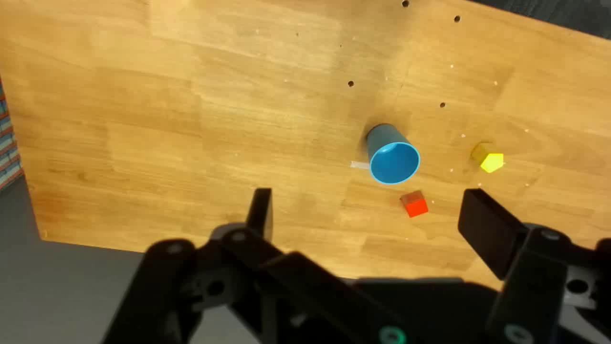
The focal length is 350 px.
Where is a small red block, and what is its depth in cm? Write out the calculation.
Pixel: (415, 204)
Edge pixels: (410, 192), (419, 215)
Size in the image = √((419 - 410)² + (215 - 192)²) = 25 px
Real size ≈ 4.7 cm
Depth = focal length × real size / size in the image = 350 × 4.7 / 25 = 65.8 cm
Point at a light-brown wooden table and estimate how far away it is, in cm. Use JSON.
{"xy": [143, 143], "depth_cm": 62.4}
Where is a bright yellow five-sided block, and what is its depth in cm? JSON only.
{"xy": [488, 156], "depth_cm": 61.1}
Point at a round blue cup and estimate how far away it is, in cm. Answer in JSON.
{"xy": [392, 155], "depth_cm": 62.2}
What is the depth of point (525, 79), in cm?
57.5
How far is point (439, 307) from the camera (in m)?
0.086
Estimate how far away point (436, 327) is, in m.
0.080
